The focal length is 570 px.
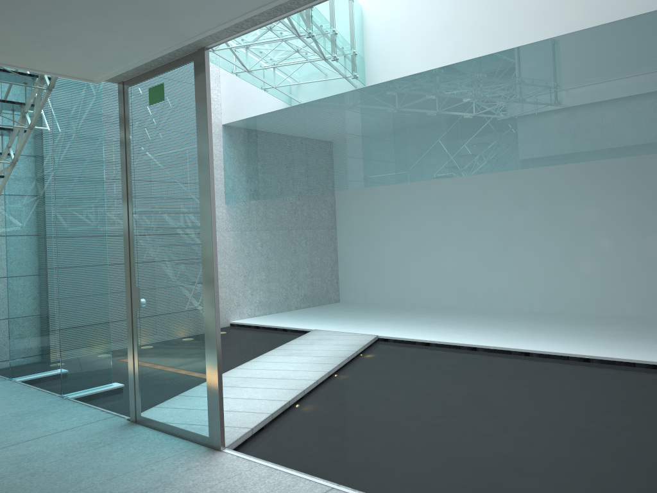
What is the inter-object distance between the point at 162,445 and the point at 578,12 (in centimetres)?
443

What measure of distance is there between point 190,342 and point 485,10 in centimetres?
400

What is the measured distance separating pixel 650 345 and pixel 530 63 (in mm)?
2636

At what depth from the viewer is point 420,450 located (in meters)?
2.90

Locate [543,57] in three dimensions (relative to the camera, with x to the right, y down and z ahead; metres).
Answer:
(1.83, -1.44, 4.84)

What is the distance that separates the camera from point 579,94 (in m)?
4.65

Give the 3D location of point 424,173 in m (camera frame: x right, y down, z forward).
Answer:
(0.95, -0.52, 5.62)

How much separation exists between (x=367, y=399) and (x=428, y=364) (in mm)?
1136

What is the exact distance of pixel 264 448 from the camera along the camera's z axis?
3.03 metres

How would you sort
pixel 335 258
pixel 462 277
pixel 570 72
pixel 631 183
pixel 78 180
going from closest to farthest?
pixel 78 180, pixel 570 72, pixel 631 183, pixel 462 277, pixel 335 258

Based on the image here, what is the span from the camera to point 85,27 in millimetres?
2472

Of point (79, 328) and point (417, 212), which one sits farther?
point (417, 212)

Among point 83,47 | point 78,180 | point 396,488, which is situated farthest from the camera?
point 78,180

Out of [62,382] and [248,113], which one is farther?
[248,113]

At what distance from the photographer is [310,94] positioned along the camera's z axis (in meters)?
6.60

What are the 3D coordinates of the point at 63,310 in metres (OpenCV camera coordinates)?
(-1.86, 0.59, 4.01)

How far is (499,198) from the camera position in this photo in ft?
24.7

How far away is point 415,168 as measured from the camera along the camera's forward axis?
569 centimetres

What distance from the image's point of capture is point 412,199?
27.6 ft

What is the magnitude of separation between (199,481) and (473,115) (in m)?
3.99

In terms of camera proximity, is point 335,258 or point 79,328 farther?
point 335,258

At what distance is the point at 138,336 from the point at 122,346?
0.69 ft

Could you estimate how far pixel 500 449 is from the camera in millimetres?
2869
